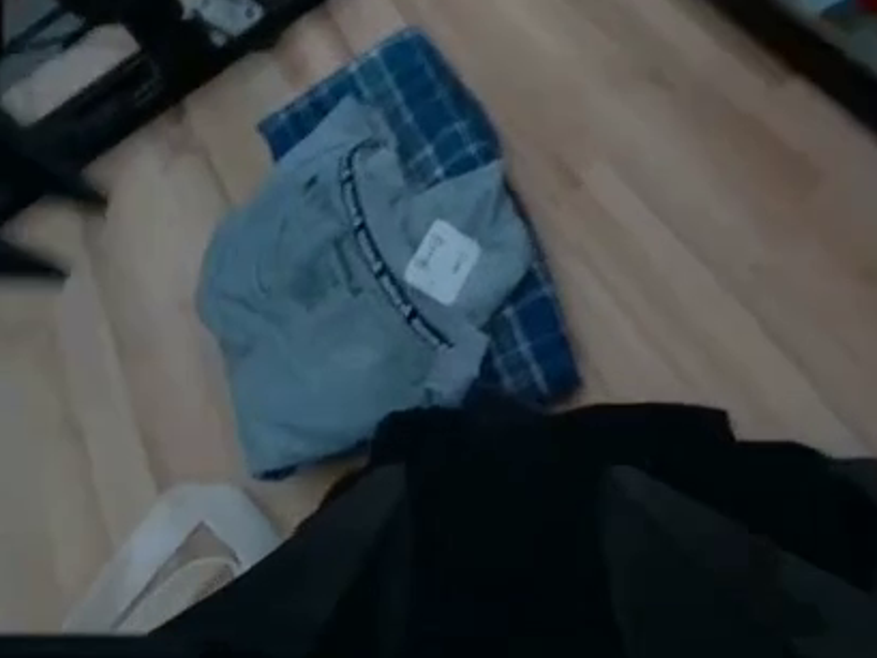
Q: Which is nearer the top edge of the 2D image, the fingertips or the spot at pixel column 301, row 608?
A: The fingertips are nearer the top of the 2D image than the spot at pixel column 301, row 608.
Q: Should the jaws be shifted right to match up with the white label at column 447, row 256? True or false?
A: false
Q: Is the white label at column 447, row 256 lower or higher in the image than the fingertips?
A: In the image, the white label at column 447, row 256 appears higher than the fingertips.
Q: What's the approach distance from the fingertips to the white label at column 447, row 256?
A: 0.337m more.
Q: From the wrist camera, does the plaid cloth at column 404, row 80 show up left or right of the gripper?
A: Left for the plaid cloth at column 404, row 80.
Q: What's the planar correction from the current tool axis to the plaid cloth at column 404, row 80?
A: It's 0.040m left and 0.076m up in the gripper's frame.
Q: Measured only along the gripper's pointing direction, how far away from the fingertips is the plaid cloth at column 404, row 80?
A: I'd say 0.421m.
